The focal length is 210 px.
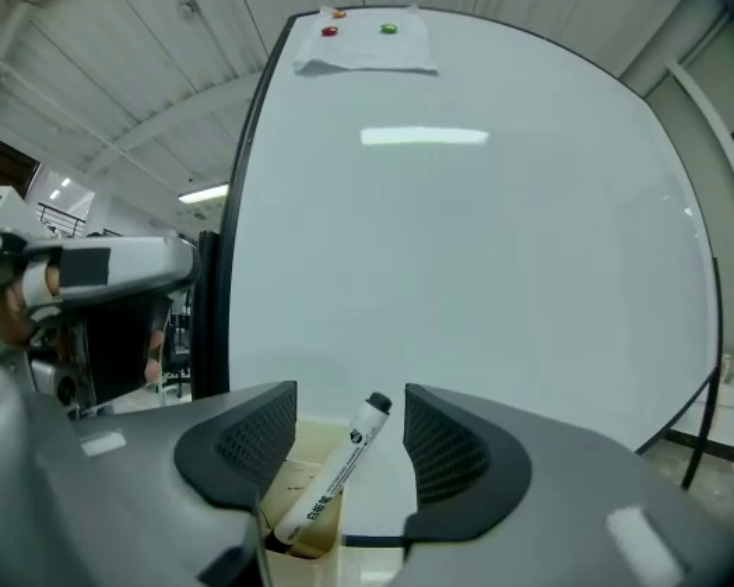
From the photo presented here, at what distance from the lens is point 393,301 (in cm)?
16.7

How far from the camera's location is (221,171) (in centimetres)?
205.9

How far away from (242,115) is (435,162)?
2258mm

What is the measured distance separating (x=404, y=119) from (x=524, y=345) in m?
0.248

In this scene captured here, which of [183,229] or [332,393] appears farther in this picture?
[183,229]

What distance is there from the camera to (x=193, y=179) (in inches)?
80.54

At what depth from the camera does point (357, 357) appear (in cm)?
16.3

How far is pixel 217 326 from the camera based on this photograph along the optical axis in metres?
0.167

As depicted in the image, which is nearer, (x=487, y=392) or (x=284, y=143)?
(x=487, y=392)

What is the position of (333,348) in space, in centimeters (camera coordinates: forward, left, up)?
(16.4, 2.6, -4.4)

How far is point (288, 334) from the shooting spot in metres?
0.166

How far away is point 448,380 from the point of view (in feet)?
0.523

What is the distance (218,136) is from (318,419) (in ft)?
8.627

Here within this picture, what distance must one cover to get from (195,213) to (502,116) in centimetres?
385.7

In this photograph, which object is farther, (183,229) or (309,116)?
(183,229)

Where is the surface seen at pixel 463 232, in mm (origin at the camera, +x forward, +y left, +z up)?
(171, -84, 52)

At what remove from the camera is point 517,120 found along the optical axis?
18.3cm
